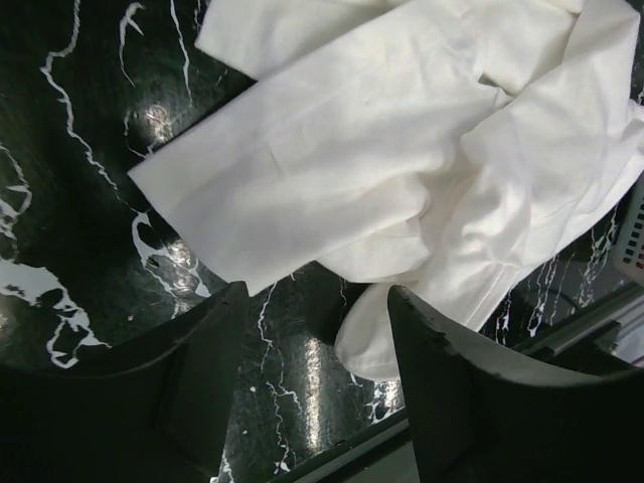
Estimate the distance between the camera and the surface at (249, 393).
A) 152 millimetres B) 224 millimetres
B

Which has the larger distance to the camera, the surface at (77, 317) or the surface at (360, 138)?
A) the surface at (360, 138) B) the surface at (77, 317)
A

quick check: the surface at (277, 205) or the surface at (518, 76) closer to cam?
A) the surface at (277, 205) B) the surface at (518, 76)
A

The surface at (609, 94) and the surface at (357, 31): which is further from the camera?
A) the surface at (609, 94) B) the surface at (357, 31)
A

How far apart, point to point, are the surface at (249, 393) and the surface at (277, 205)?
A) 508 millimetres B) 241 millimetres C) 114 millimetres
C

